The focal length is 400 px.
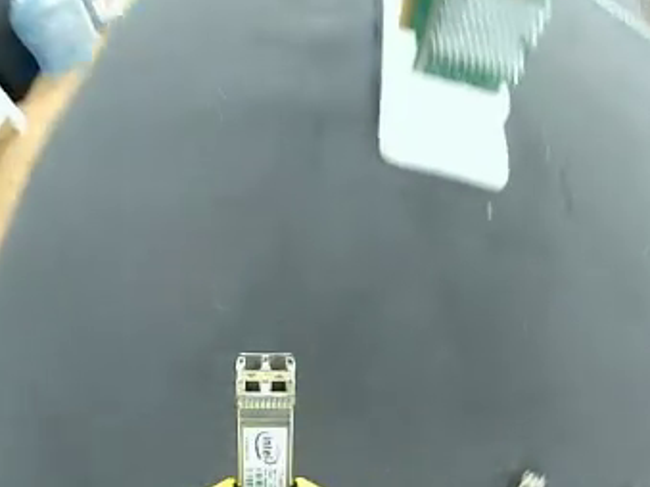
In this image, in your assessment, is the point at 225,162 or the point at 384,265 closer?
the point at 384,265

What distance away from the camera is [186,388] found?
167 mm

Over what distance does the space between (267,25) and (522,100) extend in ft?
0.647

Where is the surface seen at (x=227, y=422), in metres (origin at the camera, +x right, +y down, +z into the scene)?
(-0.043, 0.079, 0.162)

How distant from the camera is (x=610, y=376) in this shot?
0.186 meters

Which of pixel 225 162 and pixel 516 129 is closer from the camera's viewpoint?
pixel 225 162

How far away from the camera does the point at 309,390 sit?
0.564ft

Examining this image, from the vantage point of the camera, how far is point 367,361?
17.9 cm

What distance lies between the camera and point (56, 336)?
17.1 centimetres

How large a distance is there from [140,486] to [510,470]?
17.9cm

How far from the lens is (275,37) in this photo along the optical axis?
276 mm

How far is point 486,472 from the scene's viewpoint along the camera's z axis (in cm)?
15.9

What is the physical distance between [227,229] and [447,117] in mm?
154

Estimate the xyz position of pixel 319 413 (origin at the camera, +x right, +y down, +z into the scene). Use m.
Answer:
(-0.001, 0.074, 0.168)

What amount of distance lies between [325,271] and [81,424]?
14.3cm

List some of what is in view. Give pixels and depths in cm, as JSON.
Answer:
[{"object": "optical module", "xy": [265, 440], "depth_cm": 9.7}]

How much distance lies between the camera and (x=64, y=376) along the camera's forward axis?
0.533 ft

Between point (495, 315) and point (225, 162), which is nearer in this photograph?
point (495, 315)
